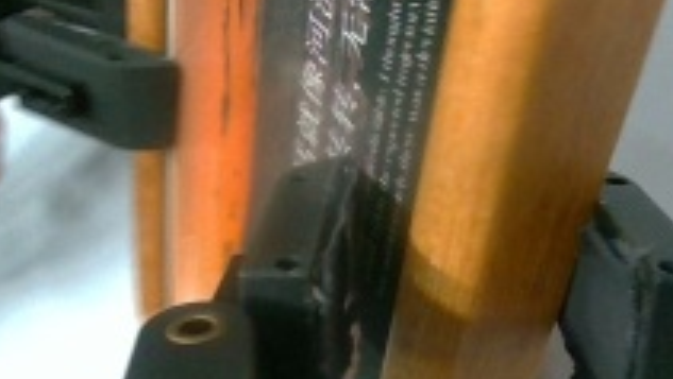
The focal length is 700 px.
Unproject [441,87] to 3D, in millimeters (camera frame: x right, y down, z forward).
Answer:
(11, -11, 72)

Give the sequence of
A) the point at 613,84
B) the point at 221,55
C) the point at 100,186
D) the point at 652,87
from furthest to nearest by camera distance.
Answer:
the point at 100,186
the point at 652,87
the point at 221,55
the point at 613,84

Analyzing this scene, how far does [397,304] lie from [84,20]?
15.3cm

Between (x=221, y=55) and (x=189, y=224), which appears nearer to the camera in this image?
(x=221, y=55)

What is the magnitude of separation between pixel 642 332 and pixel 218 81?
0.329 feet

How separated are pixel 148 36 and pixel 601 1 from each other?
0.128 metres

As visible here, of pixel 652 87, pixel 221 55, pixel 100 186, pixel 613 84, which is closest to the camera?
pixel 613 84

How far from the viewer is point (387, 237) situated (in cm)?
8.4

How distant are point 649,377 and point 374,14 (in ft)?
0.166

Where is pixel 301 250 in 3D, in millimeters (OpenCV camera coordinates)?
(-4, 7, 76)

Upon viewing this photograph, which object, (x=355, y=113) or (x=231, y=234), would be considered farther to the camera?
(x=231, y=234)

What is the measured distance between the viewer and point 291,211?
84 mm

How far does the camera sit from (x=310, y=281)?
0.073 m

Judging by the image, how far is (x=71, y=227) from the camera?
288 mm

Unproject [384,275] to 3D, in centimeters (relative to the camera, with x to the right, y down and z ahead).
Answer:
(0.6, 1.1, 8.5)

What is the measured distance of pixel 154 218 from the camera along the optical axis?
185 millimetres

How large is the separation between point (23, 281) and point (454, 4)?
268 mm

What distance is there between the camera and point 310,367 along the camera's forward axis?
2.92 inches

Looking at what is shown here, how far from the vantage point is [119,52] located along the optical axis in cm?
15.8

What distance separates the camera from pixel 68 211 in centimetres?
29.5

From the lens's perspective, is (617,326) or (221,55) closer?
(617,326)

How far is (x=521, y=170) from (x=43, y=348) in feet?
0.783

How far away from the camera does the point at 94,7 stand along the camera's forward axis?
19.8 centimetres
